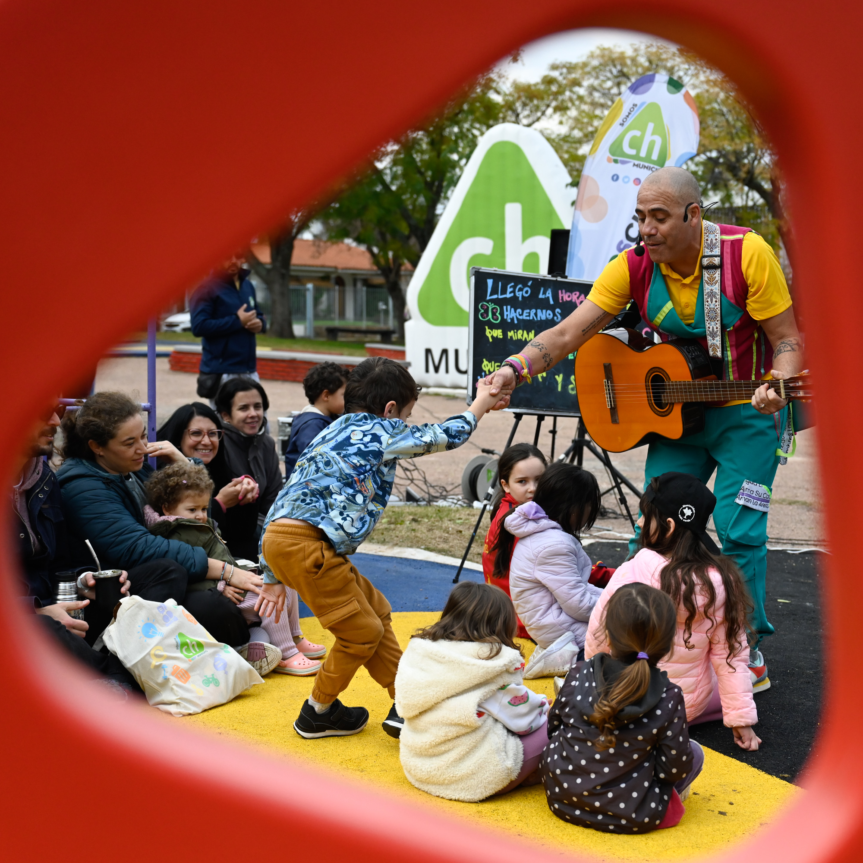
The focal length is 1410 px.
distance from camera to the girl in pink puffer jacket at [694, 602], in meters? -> 3.859
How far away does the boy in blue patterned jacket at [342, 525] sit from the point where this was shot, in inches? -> 149.9
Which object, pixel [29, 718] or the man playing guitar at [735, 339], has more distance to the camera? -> man playing guitar at [735, 339]
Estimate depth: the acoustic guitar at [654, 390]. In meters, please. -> 4.462
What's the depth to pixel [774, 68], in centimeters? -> 175.7
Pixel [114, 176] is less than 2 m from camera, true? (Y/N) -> Y
